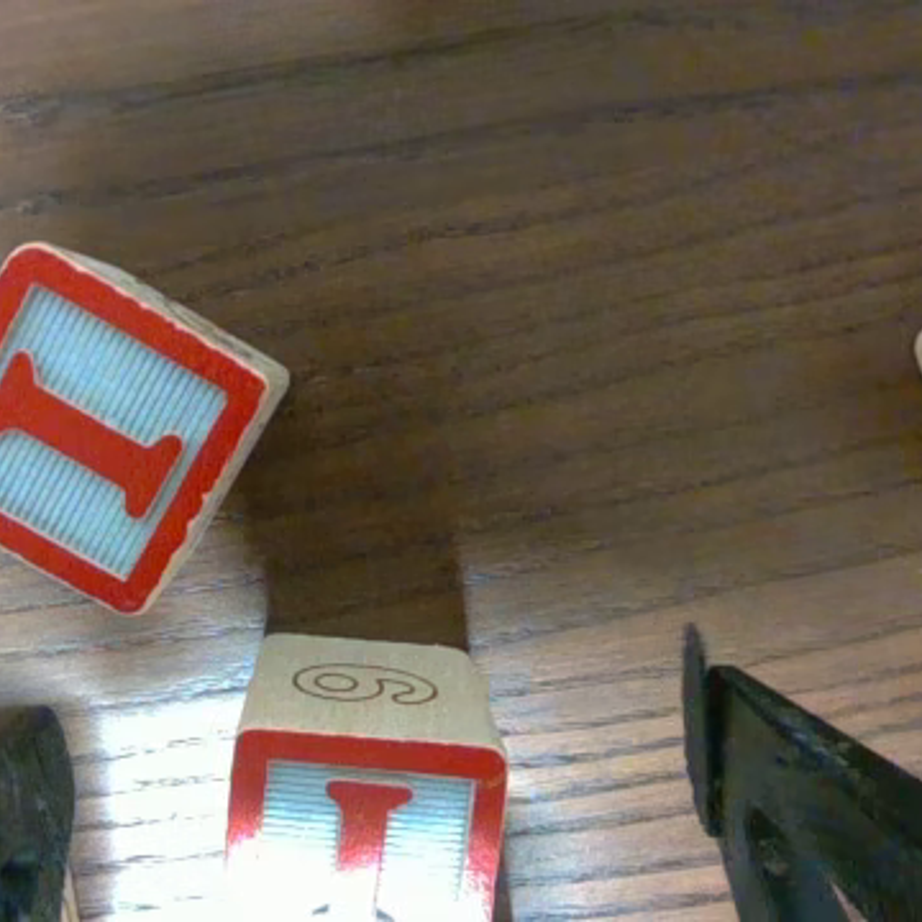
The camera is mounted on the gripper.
* **hand move to the cube seen at (101,408):** Left 26 millimetres, up 40 millimetres and forward 7 millimetres
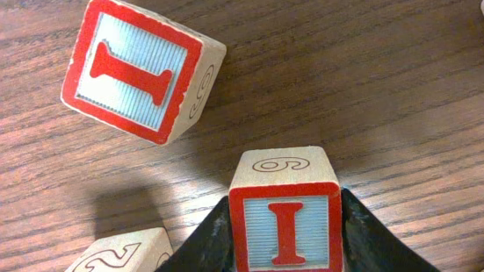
* **hand move to the cube seen at (145,65):** Left 32 millimetres, up 53 millimetres and back 4 millimetres
